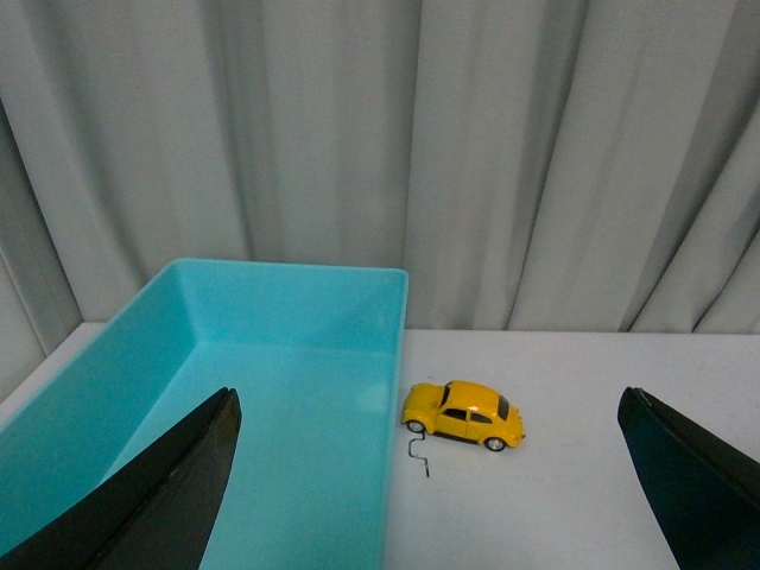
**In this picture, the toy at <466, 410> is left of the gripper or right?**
The answer is right.

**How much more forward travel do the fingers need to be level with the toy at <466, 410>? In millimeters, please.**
Something like 215 mm.

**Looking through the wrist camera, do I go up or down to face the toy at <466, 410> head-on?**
Down from the camera's view.

